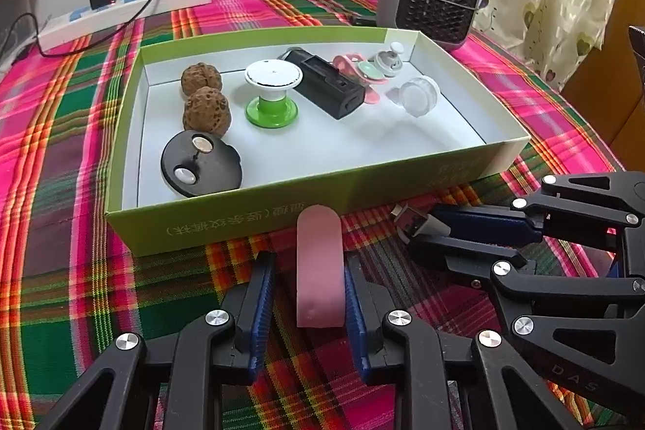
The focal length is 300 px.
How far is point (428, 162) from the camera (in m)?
0.133
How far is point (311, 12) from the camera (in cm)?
33.4
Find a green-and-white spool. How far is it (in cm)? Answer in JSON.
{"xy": [272, 92], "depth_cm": 16.4}
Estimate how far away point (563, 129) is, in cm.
25.1
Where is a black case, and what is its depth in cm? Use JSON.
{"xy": [329, 79], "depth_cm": 18.9}
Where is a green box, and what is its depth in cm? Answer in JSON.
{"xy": [258, 214], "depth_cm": 12.1}
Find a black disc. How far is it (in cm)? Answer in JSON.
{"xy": [201, 165], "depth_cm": 13.4}
